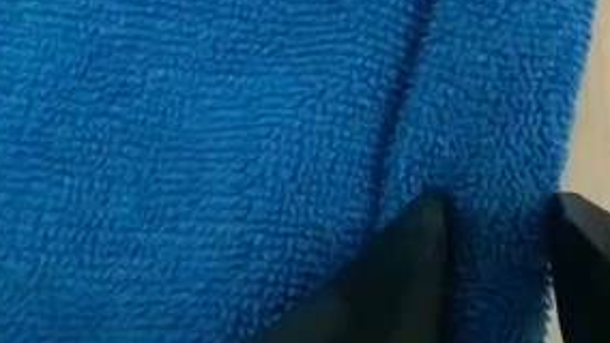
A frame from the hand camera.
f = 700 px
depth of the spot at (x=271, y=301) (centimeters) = 10
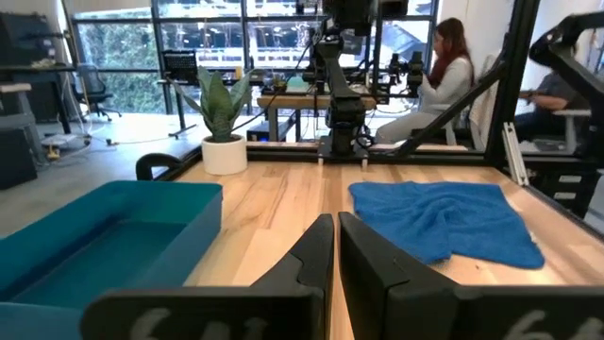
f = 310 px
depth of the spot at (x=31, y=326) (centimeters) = 24
